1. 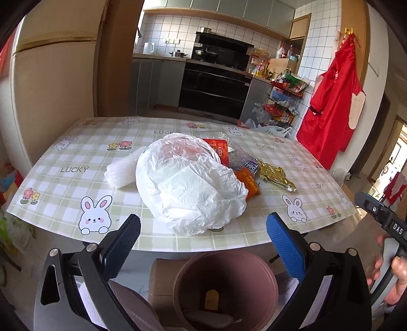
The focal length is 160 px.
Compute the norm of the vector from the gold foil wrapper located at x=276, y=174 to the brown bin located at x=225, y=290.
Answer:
~17.3 in.
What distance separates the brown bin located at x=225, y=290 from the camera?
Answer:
~17.0 in.
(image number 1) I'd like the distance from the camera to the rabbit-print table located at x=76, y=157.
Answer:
~13.6 in.
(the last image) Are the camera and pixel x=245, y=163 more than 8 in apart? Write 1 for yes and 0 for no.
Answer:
1
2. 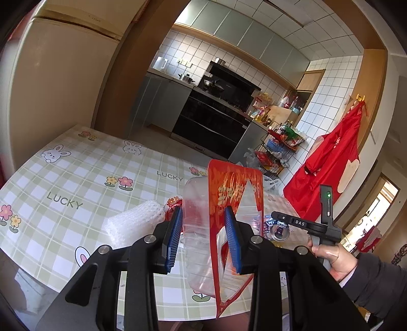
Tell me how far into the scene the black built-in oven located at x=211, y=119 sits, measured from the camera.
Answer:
~81.0 in.
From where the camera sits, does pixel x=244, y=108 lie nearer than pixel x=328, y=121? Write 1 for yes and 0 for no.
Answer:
0
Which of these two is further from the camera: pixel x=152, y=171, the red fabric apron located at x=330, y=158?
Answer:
The red fabric apron located at x=330, y=158.
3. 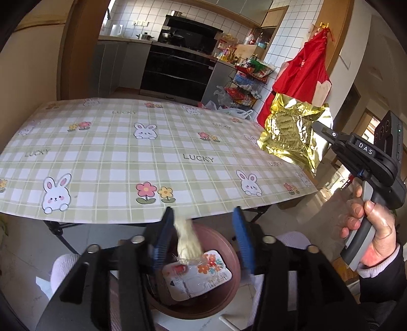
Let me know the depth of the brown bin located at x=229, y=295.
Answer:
~11.0 in.
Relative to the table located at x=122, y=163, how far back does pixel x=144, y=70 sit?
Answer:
~53.5 in.
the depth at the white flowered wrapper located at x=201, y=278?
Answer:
~13.1 in.
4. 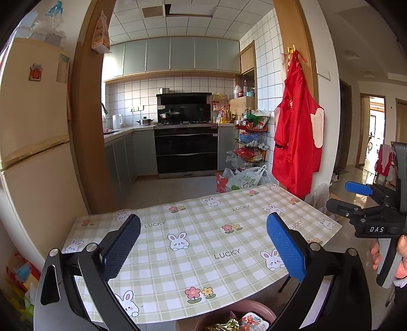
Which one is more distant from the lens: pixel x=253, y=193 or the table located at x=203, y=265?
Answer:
Pixel x=253, y=193.
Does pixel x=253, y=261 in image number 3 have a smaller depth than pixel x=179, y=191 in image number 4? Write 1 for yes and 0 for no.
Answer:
1
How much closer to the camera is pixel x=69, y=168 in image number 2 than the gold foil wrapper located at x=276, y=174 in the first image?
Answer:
6.0 in.
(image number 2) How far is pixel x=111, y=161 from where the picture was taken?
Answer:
~16.6 in.
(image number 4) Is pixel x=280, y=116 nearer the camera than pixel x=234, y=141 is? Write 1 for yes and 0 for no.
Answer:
1
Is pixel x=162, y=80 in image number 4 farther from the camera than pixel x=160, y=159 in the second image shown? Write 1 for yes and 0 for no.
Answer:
1
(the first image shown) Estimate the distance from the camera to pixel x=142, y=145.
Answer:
~17.8 in.
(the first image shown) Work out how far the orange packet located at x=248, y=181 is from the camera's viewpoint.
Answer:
~14.8 in.
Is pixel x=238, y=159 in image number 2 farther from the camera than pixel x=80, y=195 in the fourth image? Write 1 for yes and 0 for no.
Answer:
1
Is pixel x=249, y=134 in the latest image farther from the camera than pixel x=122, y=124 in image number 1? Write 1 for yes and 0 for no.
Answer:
1
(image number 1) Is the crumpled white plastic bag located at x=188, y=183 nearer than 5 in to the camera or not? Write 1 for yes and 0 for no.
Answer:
0
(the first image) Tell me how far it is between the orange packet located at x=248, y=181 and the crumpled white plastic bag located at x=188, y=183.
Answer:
~8.3 in.
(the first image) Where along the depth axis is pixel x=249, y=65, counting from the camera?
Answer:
~80.0 in.
